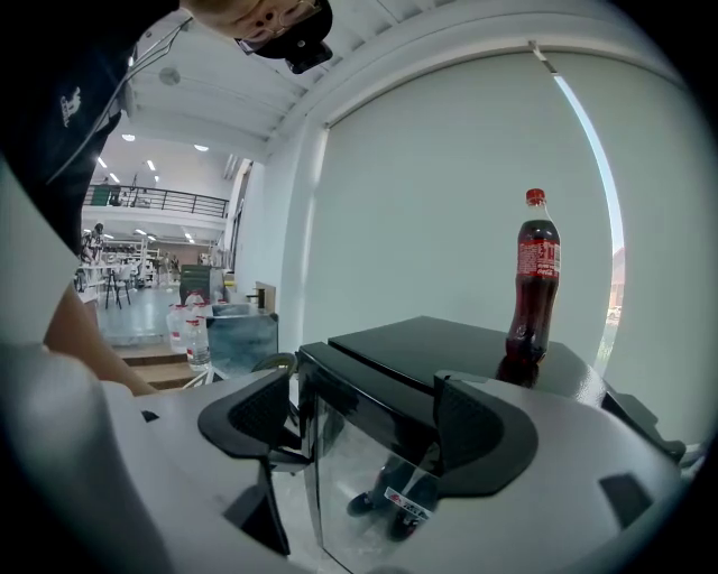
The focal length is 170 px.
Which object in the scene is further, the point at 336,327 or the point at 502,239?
the point at 336,327

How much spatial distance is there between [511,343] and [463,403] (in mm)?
199

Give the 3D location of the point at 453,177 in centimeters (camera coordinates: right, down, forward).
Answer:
(39.2, -47.6, 58.1)

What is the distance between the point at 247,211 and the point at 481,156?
3.032 meters

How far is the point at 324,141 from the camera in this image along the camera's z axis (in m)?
1.208

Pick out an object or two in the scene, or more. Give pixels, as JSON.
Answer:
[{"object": "cola bottle", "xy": [536, 285]}]

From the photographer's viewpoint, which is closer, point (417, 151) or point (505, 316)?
point (505, 316)

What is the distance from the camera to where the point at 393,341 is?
240 mm

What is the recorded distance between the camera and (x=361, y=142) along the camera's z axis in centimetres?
92.3

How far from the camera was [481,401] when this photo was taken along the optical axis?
47 millimetres

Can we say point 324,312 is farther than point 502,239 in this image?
Yes

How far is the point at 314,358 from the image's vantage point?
12.9 centimetres

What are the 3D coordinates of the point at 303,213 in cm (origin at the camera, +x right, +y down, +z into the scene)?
(-44.5, -60.7, 122.3)

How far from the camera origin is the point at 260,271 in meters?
1.544

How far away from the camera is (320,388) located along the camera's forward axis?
0.407 ft

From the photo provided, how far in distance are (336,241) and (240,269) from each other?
2178mm

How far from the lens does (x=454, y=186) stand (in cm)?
58.2

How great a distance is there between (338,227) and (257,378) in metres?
1.097
